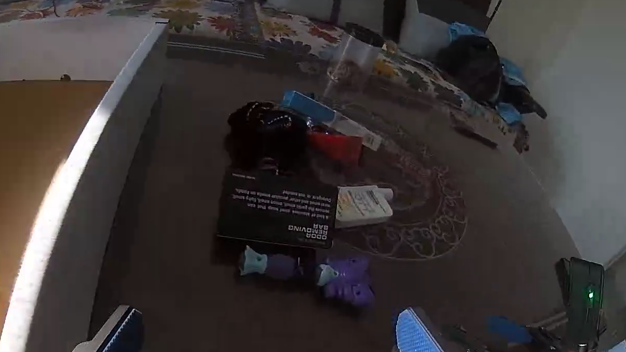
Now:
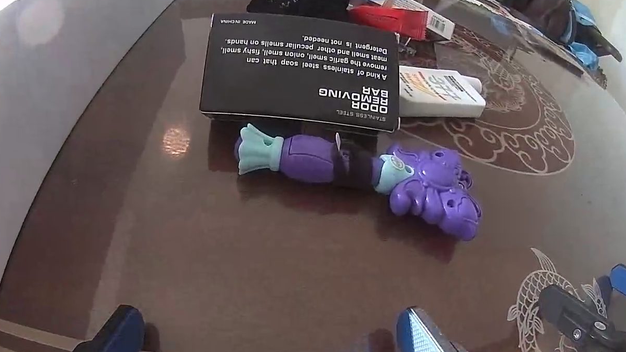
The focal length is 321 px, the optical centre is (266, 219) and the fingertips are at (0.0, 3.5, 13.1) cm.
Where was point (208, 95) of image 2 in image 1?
[222, 226]
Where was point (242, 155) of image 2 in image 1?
[245, 267]
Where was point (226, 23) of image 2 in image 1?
[236, 176]
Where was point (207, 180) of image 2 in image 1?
[213, 269]
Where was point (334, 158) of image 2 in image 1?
[294, 267]
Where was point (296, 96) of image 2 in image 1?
[274, 230]
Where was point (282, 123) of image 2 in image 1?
[266, 246]
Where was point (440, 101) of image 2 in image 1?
[360, 217]
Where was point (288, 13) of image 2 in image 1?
[267, 152]
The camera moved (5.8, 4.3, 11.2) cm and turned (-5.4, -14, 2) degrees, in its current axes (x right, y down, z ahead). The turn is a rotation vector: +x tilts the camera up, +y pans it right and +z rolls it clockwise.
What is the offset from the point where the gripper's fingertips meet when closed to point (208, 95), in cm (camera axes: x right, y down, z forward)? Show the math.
In image 1: (222, 226)
Lens distortion: too large to triangulate
Depth by eye ≈ 15.1 cm
Right of the camera ≈ -2.9 cm
Down from the camera ≈ -6.2 cm
Offset = (right, down, depth) - fingertips = (-2.9, -6.2, 15.1) - (0.0, 3.5, 13.1) = (-2.9, -9.7, 2.0) cm
Would closing now pinch that exact spot? no
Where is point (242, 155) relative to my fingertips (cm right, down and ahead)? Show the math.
In image 1: (245, 267)
Lens distortion: small
Without the rotation = (245, 267) rotated by (5.4, 14, -2) degrees = (325, 236)
Shift in x = 325 - 242 = 83 px
Pixels from centre = 325 - 266 = 59 px
Depth = (focal length * move right - pixels from centre * move ahead) / shift = (321 * 5.8 - 59 * 11.2) / 83 = (1861.8 - 660.8) / 83 = 1201 / 83 = 14.5 cm
Right of the camera = (x - centre x) * depth / focal length = (242 - 266) * 14.5 / 321 = -1.1 cm
Down from the camera = (y - centre y) * depth / focal length = (155 - 219) * 14.5 / 321 = -2.9 cm
Offset = (right, down, depth) - fingertips = (-1.1, -2.9, 14.5) - (0.0, 3.5, 13.1) = (-1.1, -6.4, 1.4) cm
Would closing now pinch that exact spot? no
